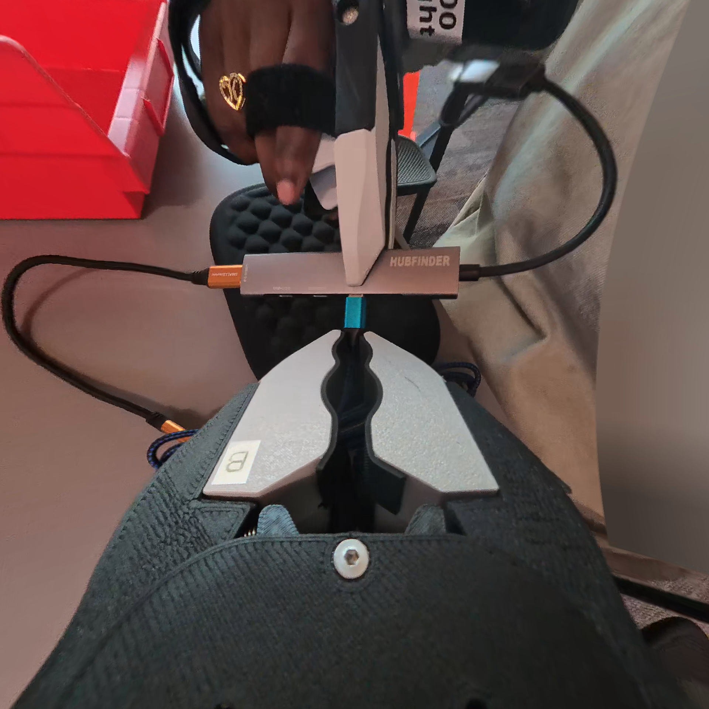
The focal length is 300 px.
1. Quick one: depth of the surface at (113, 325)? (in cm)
The camera is 18.3 cm from the surface at (113, 325).
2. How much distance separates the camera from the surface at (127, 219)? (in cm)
I'd estimate 21.5 cm.
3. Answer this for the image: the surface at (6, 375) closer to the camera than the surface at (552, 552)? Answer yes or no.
No
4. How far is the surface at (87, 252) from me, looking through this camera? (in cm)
About 20.0 cm.
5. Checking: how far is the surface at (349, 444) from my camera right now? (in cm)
Somewhere near 16.6 cm.
